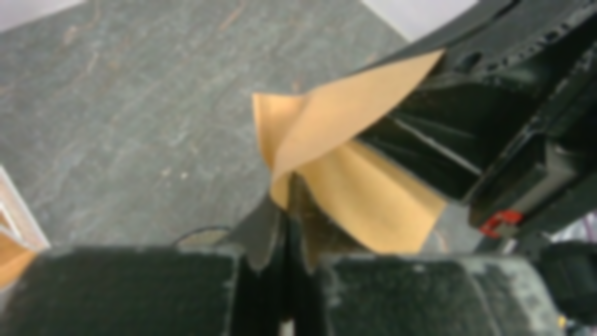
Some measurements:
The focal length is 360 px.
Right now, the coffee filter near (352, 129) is 4 cm from the gripper tips.
